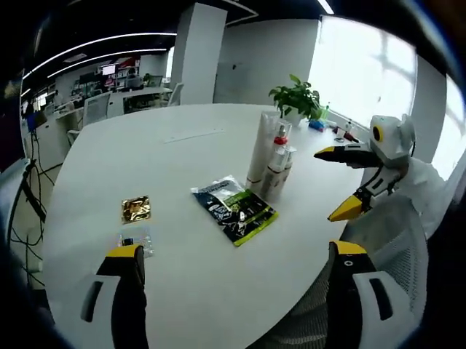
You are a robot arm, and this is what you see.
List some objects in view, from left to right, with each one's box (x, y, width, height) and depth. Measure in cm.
- clear plastic packet: [116, 225, 38, 33]; 21.8 cm
- gold foil packet: [122, 196, 29, 28]; 26.2 cm
- gray mesh chair: [147, 76, 16, 11]; 283.1 cm
- white office chair: [167, 83, 17, 23]; 173.1 cm
- clear plastic packet: [191, 176, 87, 70]; 29.7 cm
- white cylindrical container: [246, 112, 34, 81]; 26.3 cm
- green potted plant: [269, 74, 54, 52]; 87.7 cm
- blue object: [309, 120, 16, 12]; 107.4 cm

